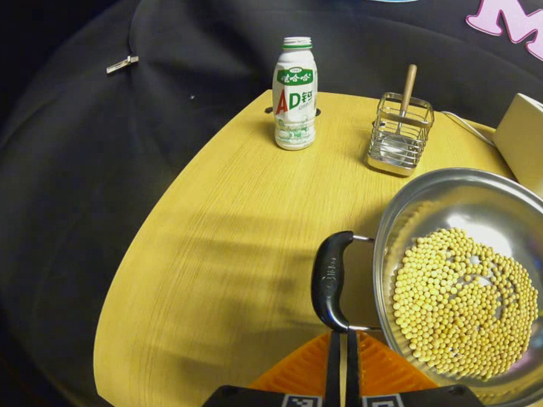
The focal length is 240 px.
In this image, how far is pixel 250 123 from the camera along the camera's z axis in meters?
0.452

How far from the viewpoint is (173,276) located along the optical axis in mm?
233

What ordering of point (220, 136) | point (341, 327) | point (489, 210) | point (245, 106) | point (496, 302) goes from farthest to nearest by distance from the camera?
point (245, 106) > point (220, 136) > point (489, 210) > point (496, 302) > point (341, 327)

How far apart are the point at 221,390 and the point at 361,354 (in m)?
0.074

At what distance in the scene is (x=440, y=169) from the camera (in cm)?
20.0

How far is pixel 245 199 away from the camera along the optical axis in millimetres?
300

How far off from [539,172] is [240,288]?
0.485 meters

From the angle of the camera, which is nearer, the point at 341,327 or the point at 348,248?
the point at 341,327

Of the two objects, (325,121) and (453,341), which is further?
(325,121)

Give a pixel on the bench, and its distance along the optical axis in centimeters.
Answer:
(216, 248), 25.2 centimeters

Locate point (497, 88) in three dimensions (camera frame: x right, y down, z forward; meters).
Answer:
(0.599, -0.424, 0.382)

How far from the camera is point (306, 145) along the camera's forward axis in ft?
1.180

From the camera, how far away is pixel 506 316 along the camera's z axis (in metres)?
0.126

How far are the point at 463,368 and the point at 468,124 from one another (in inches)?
22.62

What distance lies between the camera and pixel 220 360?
0.166 meters

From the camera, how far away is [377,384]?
6.5 centimetres

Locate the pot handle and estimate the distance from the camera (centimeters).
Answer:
(331, 289), 13.1 centimeters

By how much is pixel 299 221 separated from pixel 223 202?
0.103 metres

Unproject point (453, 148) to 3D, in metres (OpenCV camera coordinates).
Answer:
(0.333, -0.133, 0.349)
